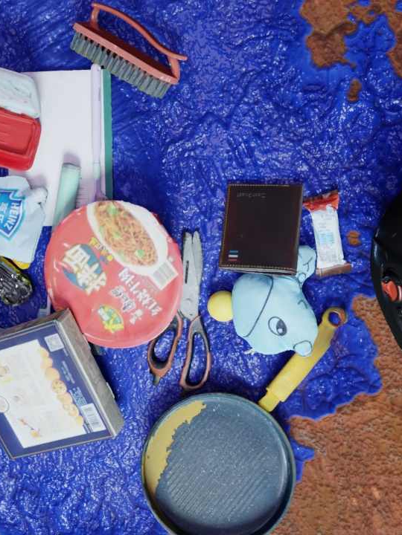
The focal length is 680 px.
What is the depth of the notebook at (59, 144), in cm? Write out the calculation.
Opposite edges: (48, 71), (50, 225)
True size across the line of sight ≈ 21.1 cm
Apparent size = √((50 - 48)² + (225 - 71)²) = 154 px
Distance = focal length · true size / apparent size = 680 · 21.1 / 154 = 93.2 cm
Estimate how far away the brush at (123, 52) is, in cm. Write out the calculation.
Opposite edges: (76, 22), (177, 82)
True size across the line of sight ≈ 15.0 cm
Apparent size = √((177 - 76)² + (82 - 22)²) = 117 px
Distance = focal length · true size / apparent size = 680 · 15.0 / 117 = 87.2 cm
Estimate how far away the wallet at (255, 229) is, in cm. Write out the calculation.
Opposite edges: (260, 183), (260, 273)
True size across the line of sight ≈ 11.3 cm
Apparent size = 273 - 183 = 90 px
Distance = focal length · true size / apparent size = 680 · 11.3 / 90 = 85.4 cm
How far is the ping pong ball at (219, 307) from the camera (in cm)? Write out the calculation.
Opposite edges: (221, 290), (221, 321)
True size across the line of sight ≈ 4.1 cm
Apparent size = 321 - 290 = 31 px
Distance = focal length · true size / apparent size = 680 · 4.1 / 31 = 89.9 cm
